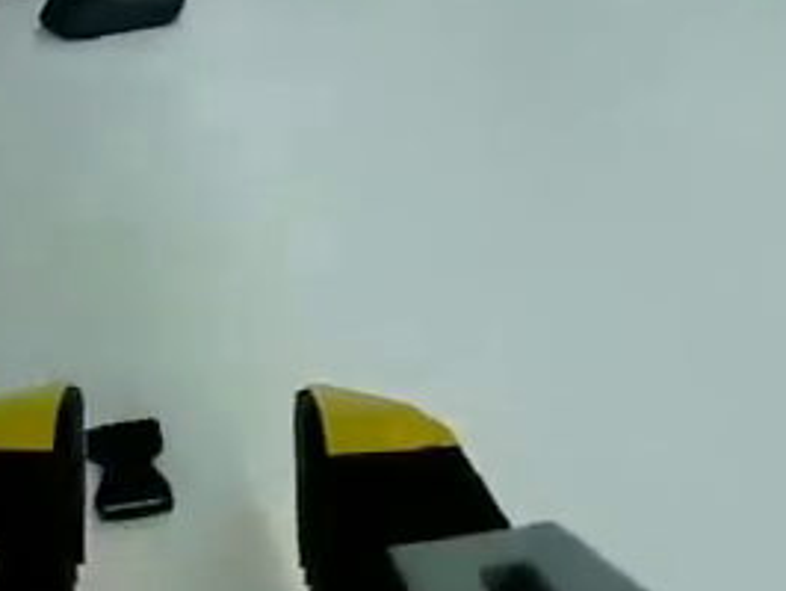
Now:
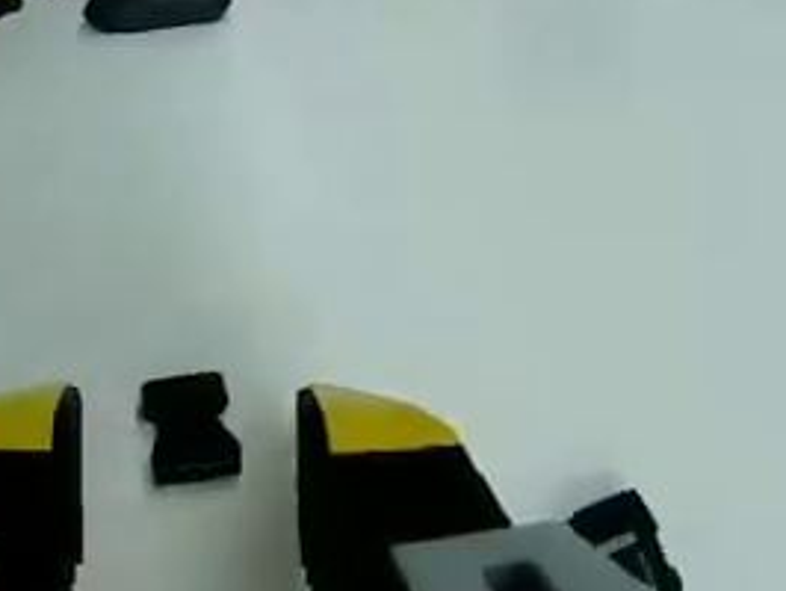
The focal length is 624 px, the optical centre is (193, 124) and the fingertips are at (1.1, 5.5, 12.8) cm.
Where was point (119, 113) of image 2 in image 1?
[82, 122]
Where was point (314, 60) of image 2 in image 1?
[274, 68]
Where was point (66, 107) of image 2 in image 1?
[30, 116]
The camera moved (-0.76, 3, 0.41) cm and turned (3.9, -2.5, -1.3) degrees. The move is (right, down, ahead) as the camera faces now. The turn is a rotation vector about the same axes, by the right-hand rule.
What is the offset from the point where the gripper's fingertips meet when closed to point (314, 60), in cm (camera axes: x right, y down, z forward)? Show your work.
Same point in image 1: (274, 68)
Lens distortion: small
Without the rotation = (274, 68) rotated by (-3.9, 2.5, 1.3) degrees = (302, 113)
Parallax in y = 113 - 60 = 53 px
Pixels from centre = 113 - 124 = -11 px
Depth = (focal length * move down - pixels from centre * move ahead) / parallax = (624 * 3 - (-11) * 0.41) / 53 = (1872 - (-4.51)) / 53 = 1876.51 / 53 = 35.4 cm
Right of the camera: about 7.0 cm
Down from the camera: about -3.7 cm
From the fingertips = (right, down, depth) - fingertips = (7.0, -3.7, 35.4) - (1.1, 5.5, 12.8) = (5.9, -9.2, 22.6) cm
Would closing now pinch that exact spot? no
